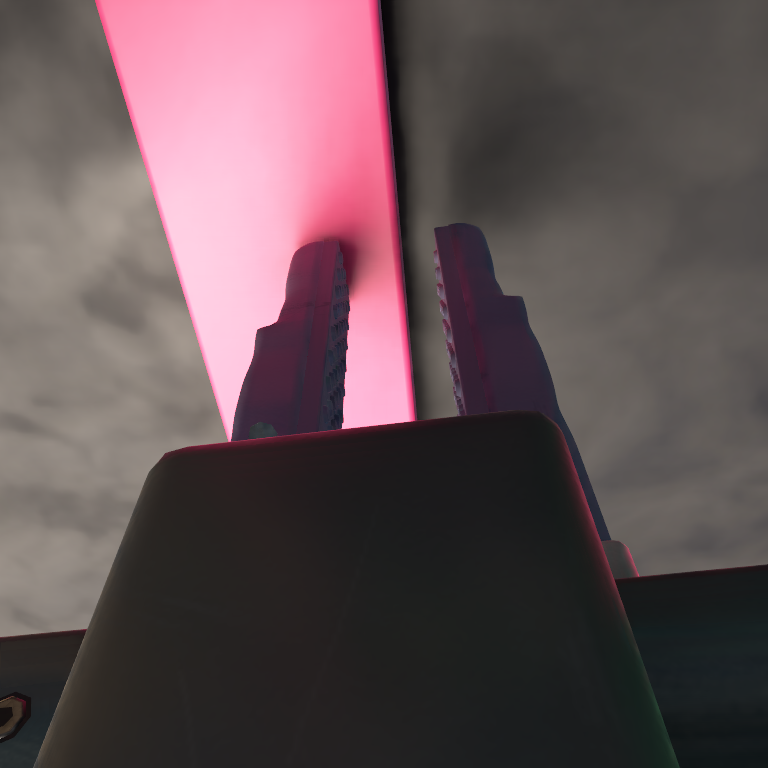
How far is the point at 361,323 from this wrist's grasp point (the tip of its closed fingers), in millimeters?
18

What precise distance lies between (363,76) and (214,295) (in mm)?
63

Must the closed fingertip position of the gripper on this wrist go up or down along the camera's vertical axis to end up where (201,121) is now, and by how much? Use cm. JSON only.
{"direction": "up", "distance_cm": 2.7}

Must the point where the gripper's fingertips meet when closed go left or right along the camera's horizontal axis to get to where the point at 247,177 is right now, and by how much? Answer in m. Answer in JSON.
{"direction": "left", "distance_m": 0.032}

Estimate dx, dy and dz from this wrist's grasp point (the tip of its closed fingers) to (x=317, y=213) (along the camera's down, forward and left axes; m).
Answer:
(-0.011, -0.008, 0.017)

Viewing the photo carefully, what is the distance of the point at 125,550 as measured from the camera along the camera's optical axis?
0.045m

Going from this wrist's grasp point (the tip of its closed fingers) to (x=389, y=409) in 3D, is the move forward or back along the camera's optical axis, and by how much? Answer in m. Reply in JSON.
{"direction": "forward", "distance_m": 0.026}

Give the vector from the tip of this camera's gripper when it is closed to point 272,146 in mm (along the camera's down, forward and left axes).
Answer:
(-23, -17, 26)

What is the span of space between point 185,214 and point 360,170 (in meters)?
0.042

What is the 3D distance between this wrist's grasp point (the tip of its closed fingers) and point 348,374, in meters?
0.034

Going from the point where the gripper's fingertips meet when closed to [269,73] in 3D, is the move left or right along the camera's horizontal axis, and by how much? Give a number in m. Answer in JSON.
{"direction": "left", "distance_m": 0.025}

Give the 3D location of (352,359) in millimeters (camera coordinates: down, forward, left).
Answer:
(-6, 182, 8)

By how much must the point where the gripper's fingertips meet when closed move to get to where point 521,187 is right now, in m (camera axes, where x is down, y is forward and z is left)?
(-0.021, 0.006, -0.033)

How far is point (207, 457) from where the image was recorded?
51 millimetres

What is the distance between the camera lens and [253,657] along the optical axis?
0.037m

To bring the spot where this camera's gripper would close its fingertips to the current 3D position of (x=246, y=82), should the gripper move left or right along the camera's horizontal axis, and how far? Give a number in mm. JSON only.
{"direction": "left", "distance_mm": 30}

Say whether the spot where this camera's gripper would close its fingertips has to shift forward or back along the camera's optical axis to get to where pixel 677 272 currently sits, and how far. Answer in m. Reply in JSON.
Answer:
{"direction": "forward", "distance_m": 0.020}

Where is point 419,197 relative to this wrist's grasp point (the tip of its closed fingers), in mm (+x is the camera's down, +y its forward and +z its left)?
(-19, 8, -7)

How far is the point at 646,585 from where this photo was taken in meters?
0.062

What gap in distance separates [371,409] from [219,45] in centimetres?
9.7
